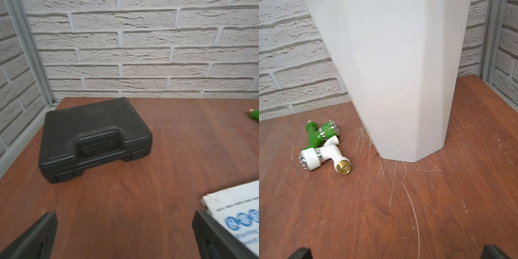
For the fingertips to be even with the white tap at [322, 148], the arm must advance 250 mm.
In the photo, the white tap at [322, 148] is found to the left of the gripper.
